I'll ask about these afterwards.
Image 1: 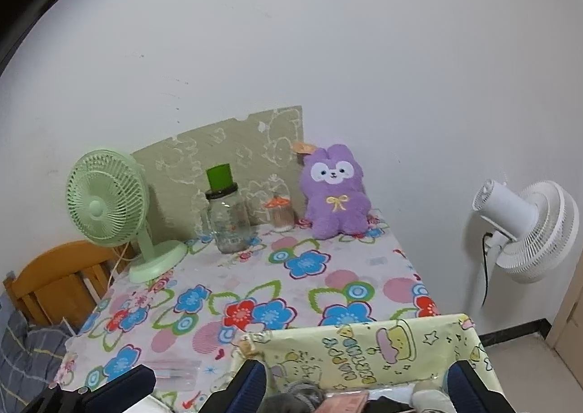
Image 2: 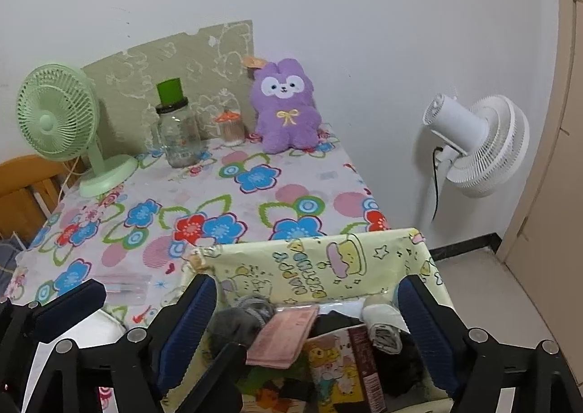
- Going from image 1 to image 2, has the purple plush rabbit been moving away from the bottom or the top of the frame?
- The bottom.
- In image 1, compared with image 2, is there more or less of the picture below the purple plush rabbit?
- Less.
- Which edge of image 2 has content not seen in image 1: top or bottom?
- Bottom.
